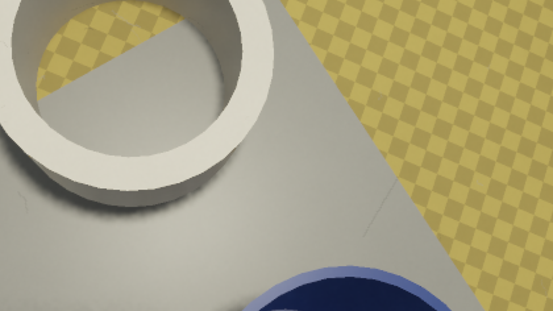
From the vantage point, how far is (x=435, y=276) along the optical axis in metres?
0.27

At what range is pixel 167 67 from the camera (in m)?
0.26

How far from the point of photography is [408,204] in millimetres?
269

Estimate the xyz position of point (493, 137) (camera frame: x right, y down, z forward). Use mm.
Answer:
(97, -8, 284)

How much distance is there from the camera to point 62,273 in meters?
0.23

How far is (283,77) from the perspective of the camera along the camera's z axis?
268mm

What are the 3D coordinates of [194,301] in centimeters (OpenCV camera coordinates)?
(-3.3, 5.8, 24.2)

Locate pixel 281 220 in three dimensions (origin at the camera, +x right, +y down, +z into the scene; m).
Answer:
(0.002, 0.027, 0.256)

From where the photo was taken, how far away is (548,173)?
11.26 inches

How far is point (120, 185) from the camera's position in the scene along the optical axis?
0.20 metres

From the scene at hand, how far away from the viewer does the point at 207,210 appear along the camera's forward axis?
25.0cm

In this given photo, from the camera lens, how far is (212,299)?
0.24 metres
